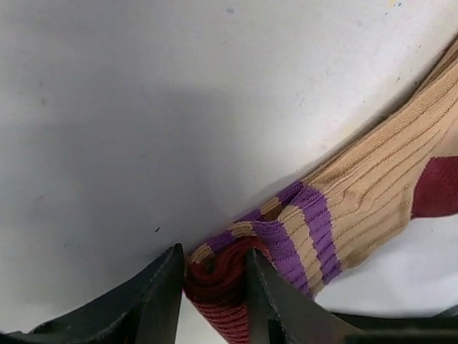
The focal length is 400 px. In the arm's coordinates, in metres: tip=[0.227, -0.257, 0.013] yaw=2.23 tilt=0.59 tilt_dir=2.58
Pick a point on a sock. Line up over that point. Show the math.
Sock: pixel (415, 166)
Where the gripper would land: (211, 254)
Offset right in the image ≈ 0.105 m
Offset up in the image ≈ 0.007 m
Image right, in the arm's axes = (cos(yaw), sin(yaw)) = (cos(2.23), sin(2.23)) = (-0.612, 0.790)
Image up, in the arm's axes = (-sin(yaw), cos(yaw)) = (-0.790, -0.612)
Move = offset right × image right + offset up × image up = 0.105 × (-0.612, 0.790) + 0.007 × (-0.790, -0.612) = (-0.070, 0.079) m
Goal = tip + move = (0.227, -0.257) + (-0.070, 0.079) = (0.157, -0.178) m
Length of the move = √((-0.070)² + 0.079²) = 0.106 m
Lined up to begin with (within 0.02 m)? 0.106 ≥ 0.02, so no
